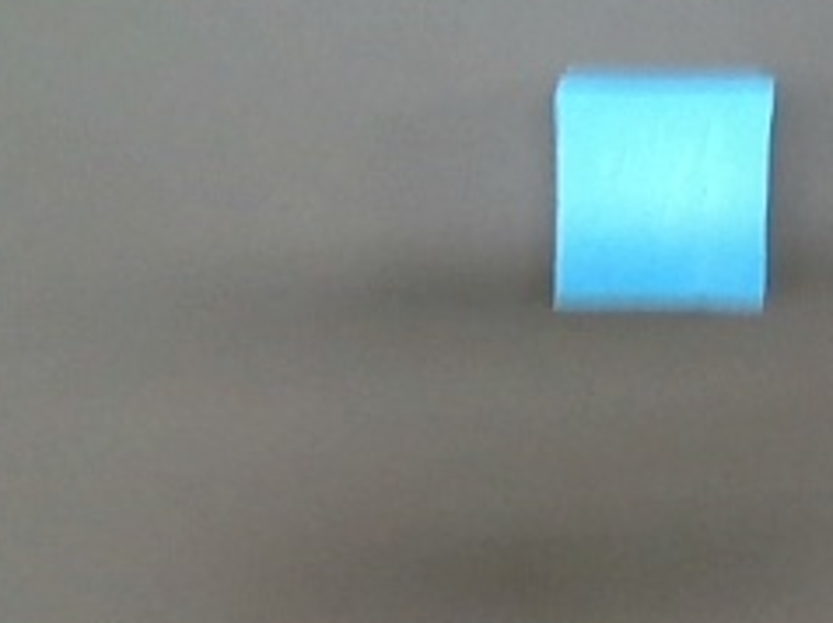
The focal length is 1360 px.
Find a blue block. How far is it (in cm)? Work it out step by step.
Pixel: (663, 152)
Opposite edges: (663, 71), (663, 309)
Span in the image = 309 - 71 = 238 px
Real span ≈ 7.0 cm
Depth = focal length * real span / span in the image = 1360 * 7.0 / 238 = 40.0 cm
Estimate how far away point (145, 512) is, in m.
0.478
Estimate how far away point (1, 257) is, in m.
0.447
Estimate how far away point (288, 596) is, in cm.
48.7
